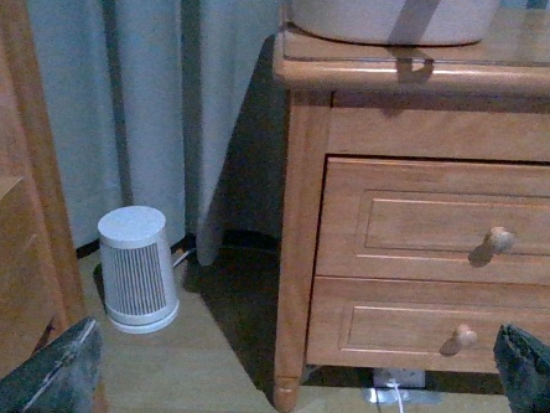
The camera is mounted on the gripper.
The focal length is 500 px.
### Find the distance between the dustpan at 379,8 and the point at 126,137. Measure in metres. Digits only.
0.505

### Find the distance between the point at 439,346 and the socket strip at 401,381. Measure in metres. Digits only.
0.157

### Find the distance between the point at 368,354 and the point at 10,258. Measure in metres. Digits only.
0.426

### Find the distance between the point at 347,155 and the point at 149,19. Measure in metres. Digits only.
0.429

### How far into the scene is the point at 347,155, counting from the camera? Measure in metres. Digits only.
0.491

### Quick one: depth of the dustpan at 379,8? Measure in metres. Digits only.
0.466

